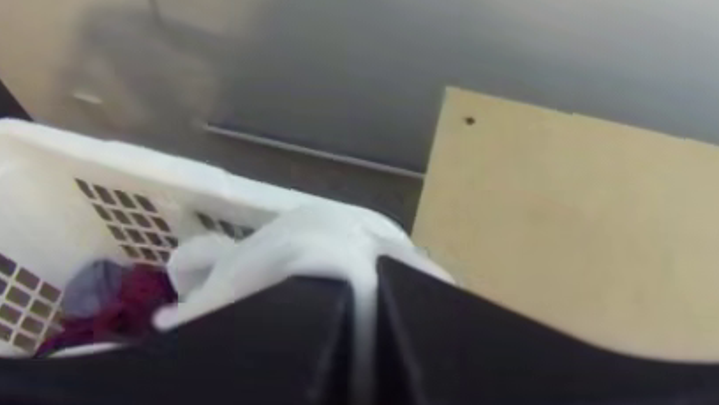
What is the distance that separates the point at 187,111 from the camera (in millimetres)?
962

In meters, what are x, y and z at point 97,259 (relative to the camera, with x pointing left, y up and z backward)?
(0.283, -0.069, -0.619)

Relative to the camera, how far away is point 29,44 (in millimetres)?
934

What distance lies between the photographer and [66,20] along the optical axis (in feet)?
2.690

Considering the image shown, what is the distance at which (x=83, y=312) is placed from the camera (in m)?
0.601

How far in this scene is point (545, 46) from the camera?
576 millimetres

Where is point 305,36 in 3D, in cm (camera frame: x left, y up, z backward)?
(6.3, 19.2, -68.2)

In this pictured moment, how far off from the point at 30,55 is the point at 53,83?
0.088m

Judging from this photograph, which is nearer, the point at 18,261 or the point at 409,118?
the point at 18,261

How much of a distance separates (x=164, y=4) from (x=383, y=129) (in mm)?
333

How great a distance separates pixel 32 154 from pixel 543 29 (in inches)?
19.36

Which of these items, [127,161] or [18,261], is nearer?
[127,161]

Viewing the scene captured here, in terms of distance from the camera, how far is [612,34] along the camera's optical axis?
0.532 metres

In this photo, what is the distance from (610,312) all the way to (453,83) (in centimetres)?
36.0

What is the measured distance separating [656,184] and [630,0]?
178mm

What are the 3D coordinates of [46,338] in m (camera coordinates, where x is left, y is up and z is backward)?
(0.339, -0.160, -0.595)

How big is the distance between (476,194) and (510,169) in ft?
0.109

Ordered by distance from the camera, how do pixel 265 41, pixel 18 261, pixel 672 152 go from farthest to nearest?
1. pixel 265 41
2. pixel 18 261
3. pixel 672 152

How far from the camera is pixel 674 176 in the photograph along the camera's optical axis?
43.3 centimetres

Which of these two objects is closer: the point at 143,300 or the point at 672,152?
the point at 672,152

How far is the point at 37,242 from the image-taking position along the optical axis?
0.553m

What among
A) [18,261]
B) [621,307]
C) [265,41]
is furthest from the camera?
[265,41]

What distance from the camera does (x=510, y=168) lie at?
445 mm
